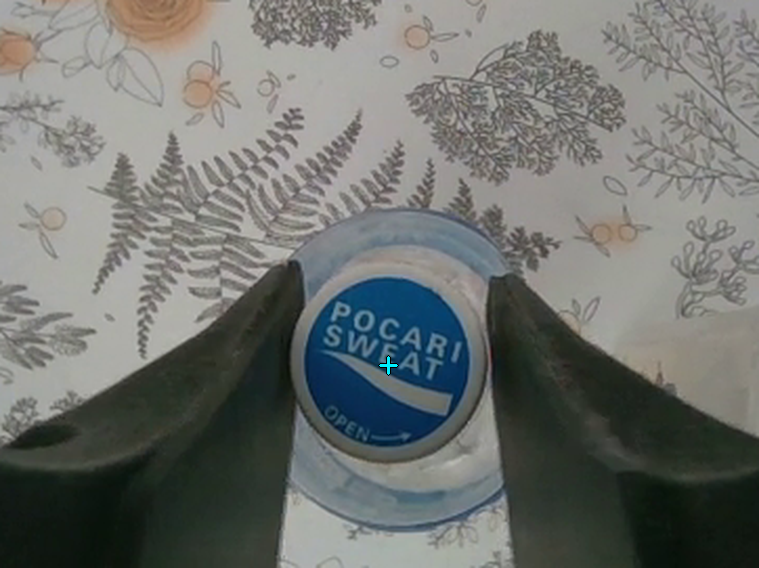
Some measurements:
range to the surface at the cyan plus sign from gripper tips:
1.1 inches
